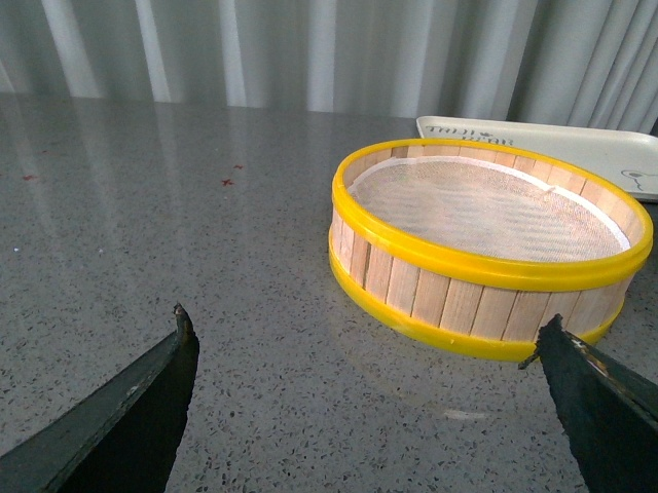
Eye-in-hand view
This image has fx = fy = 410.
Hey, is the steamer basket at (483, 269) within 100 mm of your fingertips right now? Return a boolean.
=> False
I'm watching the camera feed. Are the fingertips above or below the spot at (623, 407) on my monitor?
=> Above
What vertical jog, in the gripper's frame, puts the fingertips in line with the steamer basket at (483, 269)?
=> Down 45 mm
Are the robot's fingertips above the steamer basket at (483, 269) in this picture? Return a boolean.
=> False
